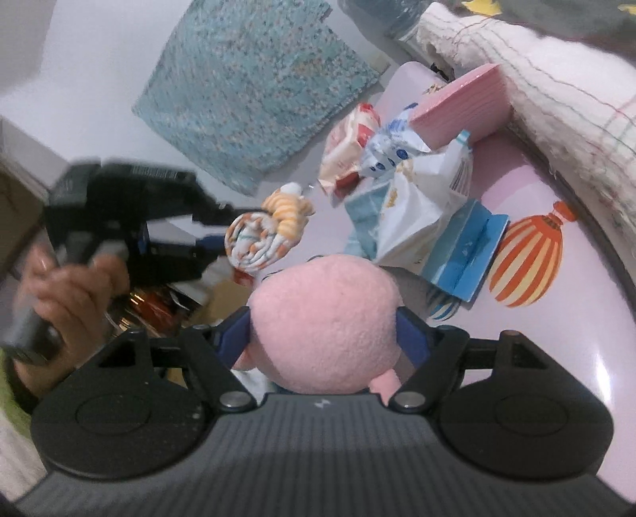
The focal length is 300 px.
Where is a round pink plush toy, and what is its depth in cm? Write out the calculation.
Position in the image: (323, 316)
Opposite edges: (251, 315), (395, 332)
Size in the image = √((395 − 251)² + (332 − 315)²) = 145 px
True size ≈ 6.2 cm
Depth = focal length × true size ÷ size in the image = 300 × 6.2 ÷ 145 = 12.8 cm
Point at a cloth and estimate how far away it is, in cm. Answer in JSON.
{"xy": [248, 79], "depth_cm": 146.1}
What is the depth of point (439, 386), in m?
0.062
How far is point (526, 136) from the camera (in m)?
0.175
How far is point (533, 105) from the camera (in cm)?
13.8
